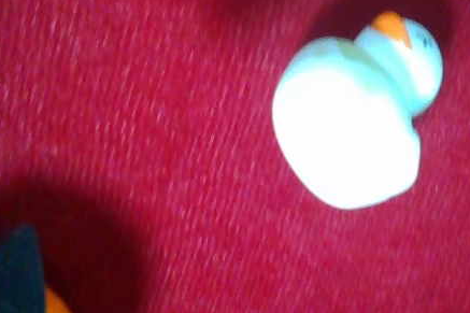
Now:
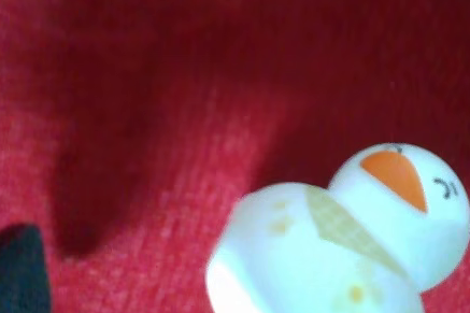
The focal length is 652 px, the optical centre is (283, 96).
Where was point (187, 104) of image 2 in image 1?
[256, 0]
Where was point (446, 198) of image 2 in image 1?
[424, 45]
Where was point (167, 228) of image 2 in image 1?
[241, 91]
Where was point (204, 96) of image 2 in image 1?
out of view
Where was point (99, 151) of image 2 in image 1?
[198, 33]
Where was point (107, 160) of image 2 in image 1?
[203, 40]
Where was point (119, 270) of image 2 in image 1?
[208, 122]
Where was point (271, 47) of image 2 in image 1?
out of view
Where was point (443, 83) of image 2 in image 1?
out of view
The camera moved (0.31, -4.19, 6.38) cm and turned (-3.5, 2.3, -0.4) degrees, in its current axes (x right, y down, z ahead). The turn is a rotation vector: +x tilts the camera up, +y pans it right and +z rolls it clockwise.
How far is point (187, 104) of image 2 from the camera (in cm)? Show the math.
In image 1: (256, 0)
Lens distortion: small
Without the rotation = (256, 0) rotated by (3.5, -2.3, 0.4) degrees = (230, -42)
Parallax in y = -42 - 104 = -146 px
Pixels from centre = -42 - 96 = -138 px
Depth = (focal length * move down - pixels from centre * move ahead) / parallax = (652 * (-4.19) - (-138) * 6.38) / (-146) = (-2731.88 - (-880.44)) / (-146) = -1851.44 / (-146) = 12.7 cm
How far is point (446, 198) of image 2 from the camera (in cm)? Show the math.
In image 1: (424, 45)
Lens distortion: small
Without the rotation = (424, 45) rotated by (3.5, -2.3, 0.4) degrees = (398, 6)
Parallax in y = 6 - 198 = -192 px
Pixels from centre = 6 - 96 = -90 px
Depth = (focal length * move down - pixels from centre * move ahead) / parallax = (652 * (-4.19) - (-90) * 6.38) / (-192) = (-2731.88 - (-574.2)) / (-192) = -2157.68 / (-192) = 11.2 cm
